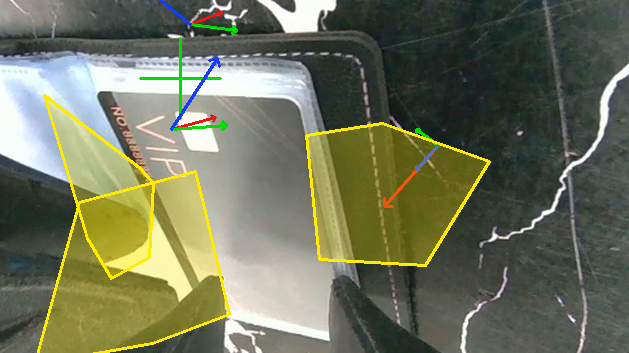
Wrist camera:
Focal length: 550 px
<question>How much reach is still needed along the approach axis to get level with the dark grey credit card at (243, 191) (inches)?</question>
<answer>About 0.5 inches.</answer>
